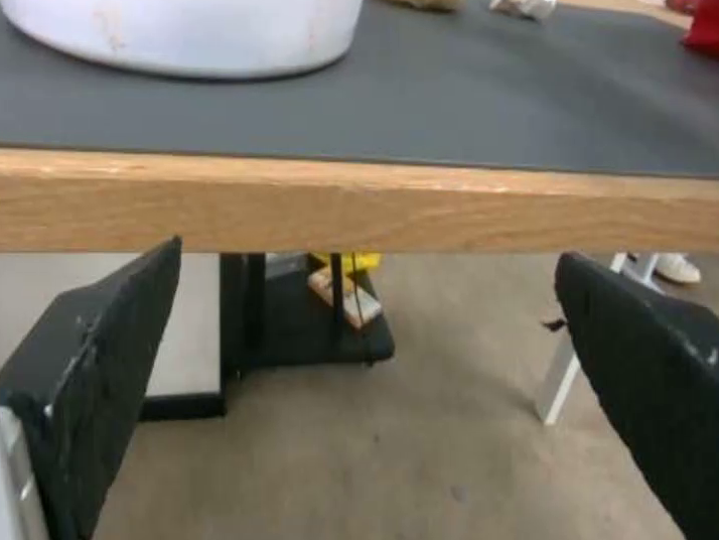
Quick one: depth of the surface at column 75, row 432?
The scene depth at the surface at column 75, row 432 is 0.077 meters.

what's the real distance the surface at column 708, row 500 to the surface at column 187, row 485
The actual distance between the surface at column 708, row 500 and the surface at column 187, row 485 is close to 1.012 meters.

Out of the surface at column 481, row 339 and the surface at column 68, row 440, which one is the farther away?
Of the surface at column 481, row 339 and the surface at column 68, row 440, the one with the larger depth is the surface at column 481, row 339.

